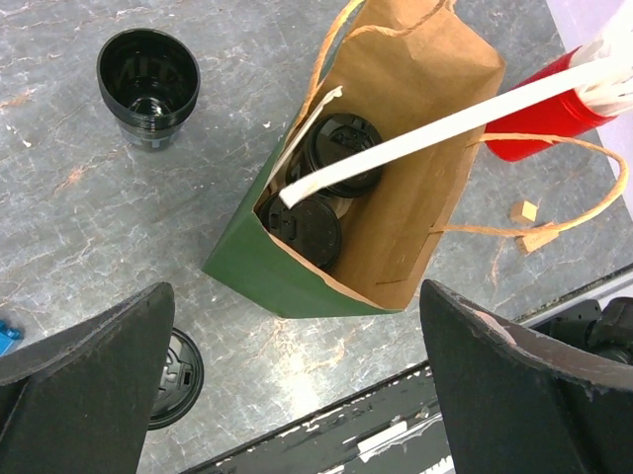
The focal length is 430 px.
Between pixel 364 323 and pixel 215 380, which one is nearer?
pixel 215 380

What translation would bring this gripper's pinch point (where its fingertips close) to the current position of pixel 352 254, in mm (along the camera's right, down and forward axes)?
(40, -3, 247)

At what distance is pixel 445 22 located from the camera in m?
0.320

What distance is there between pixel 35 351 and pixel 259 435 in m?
0.432

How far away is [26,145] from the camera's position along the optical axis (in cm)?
43.7

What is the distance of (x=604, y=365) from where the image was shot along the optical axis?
0.079 m

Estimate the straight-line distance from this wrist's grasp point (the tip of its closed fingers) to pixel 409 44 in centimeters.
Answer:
27.3

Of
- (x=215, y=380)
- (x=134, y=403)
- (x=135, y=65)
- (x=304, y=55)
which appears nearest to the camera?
(x=134, y=403)

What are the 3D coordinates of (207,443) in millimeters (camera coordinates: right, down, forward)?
(-117, 221, 448)

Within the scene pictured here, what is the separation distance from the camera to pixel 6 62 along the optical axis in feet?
1.456

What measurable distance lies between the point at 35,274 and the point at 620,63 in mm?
499

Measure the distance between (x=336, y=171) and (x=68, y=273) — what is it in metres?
0.309

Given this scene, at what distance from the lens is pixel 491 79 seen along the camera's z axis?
13.00 inches

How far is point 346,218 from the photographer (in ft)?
1.613

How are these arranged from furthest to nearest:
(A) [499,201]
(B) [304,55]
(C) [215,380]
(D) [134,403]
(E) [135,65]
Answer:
(A) [499,201], (B) [304,55], (C) [215,380], (E) [135,65], (D) [134,403]

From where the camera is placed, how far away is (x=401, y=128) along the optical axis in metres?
0.441

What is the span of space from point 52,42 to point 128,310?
19.43 inches

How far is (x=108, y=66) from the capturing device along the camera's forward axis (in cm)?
38.3

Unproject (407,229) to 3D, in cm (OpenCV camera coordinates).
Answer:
(6.6, -0.5, 31.2)

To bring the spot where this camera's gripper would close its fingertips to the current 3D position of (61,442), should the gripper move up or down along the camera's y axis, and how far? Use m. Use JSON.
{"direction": "down", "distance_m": 0.019}

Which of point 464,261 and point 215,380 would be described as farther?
point 464,261

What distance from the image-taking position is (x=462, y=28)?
32.0cm

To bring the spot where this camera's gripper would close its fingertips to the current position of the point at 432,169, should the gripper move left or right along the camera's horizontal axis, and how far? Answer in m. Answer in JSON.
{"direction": "right", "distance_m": 0.098}

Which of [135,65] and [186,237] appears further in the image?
[186,237]

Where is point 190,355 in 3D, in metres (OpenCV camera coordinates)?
(-0.120, 0.113, 0.402)

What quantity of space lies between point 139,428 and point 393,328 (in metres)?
0.467

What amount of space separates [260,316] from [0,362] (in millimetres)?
420
